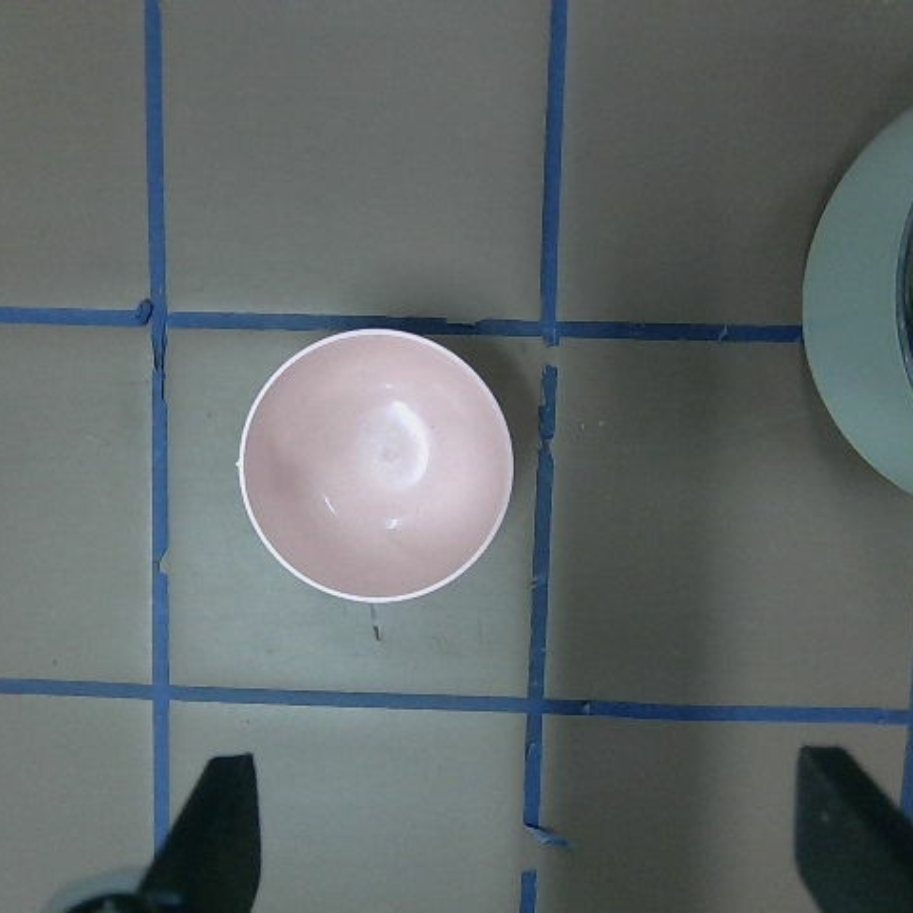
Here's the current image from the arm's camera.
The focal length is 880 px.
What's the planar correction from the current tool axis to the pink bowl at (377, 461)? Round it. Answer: 6 cm to the left / 2 cm up
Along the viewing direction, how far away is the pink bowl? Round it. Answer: 54 cm
